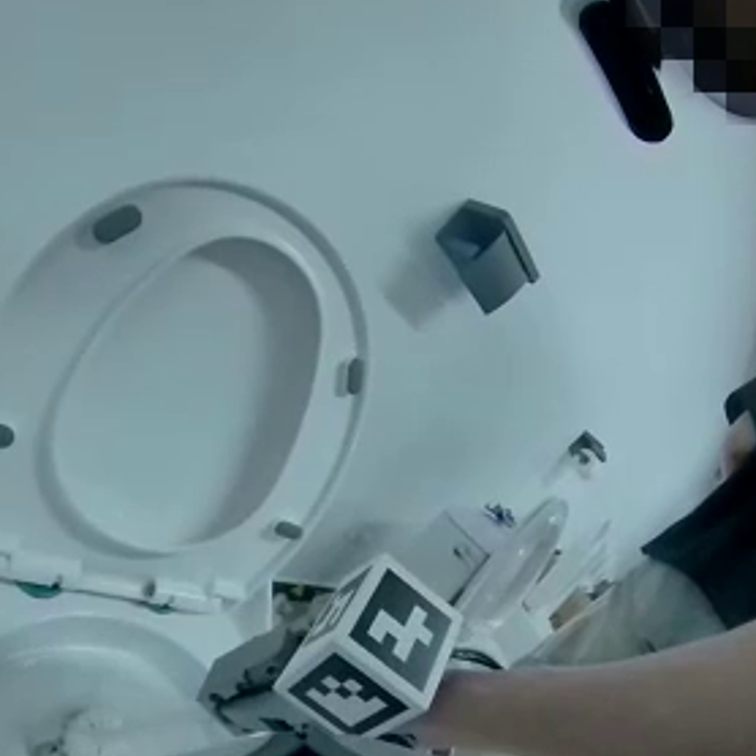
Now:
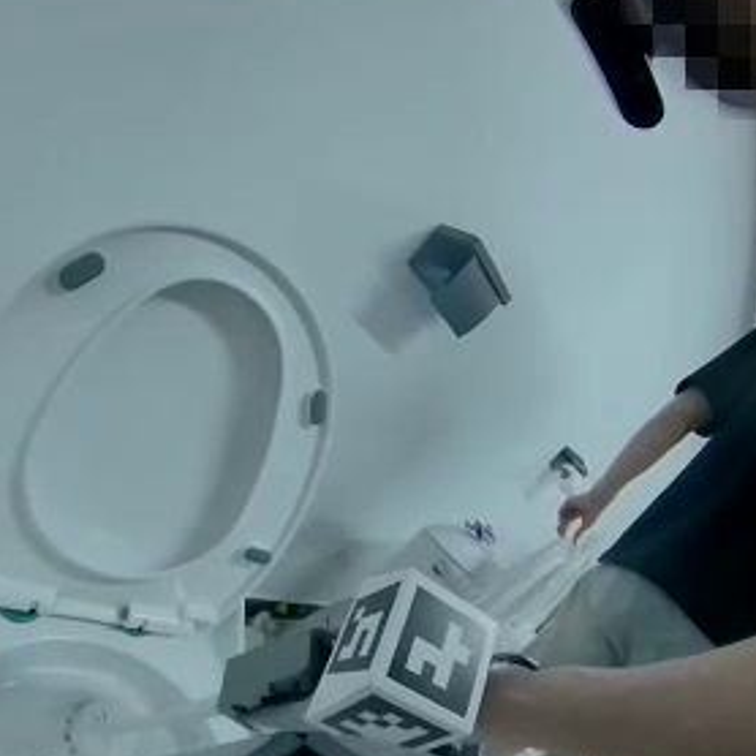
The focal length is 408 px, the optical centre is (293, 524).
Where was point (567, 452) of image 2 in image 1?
[586, 437]
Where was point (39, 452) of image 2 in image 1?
[66, 417]
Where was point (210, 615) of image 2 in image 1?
[238, 592]
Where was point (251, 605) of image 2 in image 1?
[274, 584]
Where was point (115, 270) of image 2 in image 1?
[151, 225]
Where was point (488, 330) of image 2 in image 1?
[515, 308]
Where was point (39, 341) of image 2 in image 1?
[69, 298]
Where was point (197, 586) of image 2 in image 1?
[225, 561]
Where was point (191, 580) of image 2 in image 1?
[220, 555]
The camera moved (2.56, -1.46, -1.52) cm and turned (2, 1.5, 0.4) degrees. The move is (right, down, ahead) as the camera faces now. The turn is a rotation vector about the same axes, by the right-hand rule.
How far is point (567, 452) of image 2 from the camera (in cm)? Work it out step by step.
Match in image 1: (586, 437)
Lens distortion: too large to triangulate
Depth by eye ≈ 137.5 cm
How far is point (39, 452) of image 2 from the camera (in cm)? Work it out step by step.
Match in image 1: (66, 417)
Lens distortion: too large to triangulate
Depth by eye ≈ 33.2 cm
